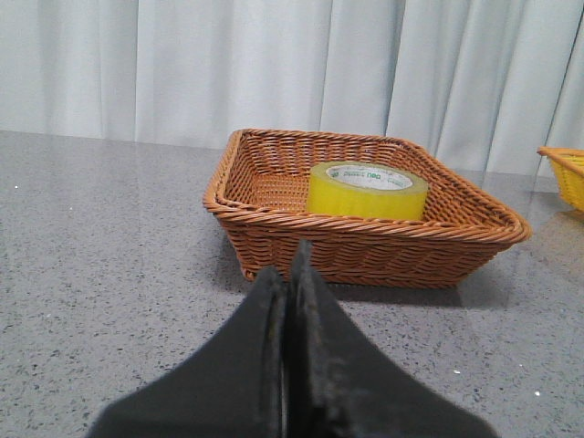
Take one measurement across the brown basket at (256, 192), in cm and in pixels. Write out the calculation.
True span ~ 23.9 cm
Edges: (203, 201), (522, 218)
Apparent span = sqrt((522 - 203)**2 + (218 - 201)**2) = 319 px
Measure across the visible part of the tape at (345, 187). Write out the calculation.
True span ~ 10.4 cm
Edges: (310, 185), (426, 194)
Apparent span = sqrt((426 - 310)**2 + (194 - 185)**2) = 116 px
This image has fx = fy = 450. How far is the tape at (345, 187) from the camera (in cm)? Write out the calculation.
Distance = focal length * true span / apparent span = 450 * 10.4 / 116 = 40.3 cm
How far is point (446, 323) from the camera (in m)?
0.317
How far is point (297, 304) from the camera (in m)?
0.102
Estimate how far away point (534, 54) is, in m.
0.744
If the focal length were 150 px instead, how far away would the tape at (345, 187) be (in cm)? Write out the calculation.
Distance = focal length * true span / apparent span = 150 * 10.4 / 116 = 13.4 cm
